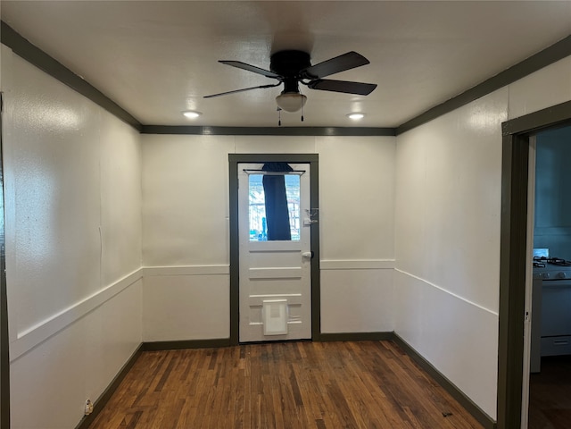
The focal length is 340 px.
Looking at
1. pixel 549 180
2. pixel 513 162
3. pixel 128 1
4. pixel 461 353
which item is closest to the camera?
pixel 128 1

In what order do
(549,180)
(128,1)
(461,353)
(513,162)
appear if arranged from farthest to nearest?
(549,180) → (461,353) → (513,162) → (128,1)

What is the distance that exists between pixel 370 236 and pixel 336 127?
1.31 metres

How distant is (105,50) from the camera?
6.20 ft

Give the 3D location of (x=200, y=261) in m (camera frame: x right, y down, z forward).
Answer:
(-0.95, 0.52, 3.82)

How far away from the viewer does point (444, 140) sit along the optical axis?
115 inches

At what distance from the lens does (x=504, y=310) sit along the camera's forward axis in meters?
2.22

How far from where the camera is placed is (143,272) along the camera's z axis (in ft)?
12.2

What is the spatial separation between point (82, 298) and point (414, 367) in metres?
2.95

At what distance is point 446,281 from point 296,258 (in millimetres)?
1611

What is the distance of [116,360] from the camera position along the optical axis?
2953 millimetres

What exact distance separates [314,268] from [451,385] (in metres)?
1.71

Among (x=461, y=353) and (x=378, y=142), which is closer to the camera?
(x=461, y=353)

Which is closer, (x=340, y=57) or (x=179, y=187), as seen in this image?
(x=340, y=57)

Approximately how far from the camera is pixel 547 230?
12.0ft

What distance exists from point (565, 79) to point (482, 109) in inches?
25.9

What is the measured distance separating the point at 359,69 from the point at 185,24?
1.10 m

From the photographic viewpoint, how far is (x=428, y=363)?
10.4ft

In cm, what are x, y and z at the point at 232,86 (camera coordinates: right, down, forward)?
(-38, -92, 246)

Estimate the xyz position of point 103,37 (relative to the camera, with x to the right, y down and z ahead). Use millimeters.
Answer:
(-916, -893, 1733)

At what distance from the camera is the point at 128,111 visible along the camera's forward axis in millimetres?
3156

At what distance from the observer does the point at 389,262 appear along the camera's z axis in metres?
3.99

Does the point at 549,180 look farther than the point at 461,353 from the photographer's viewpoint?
Yes
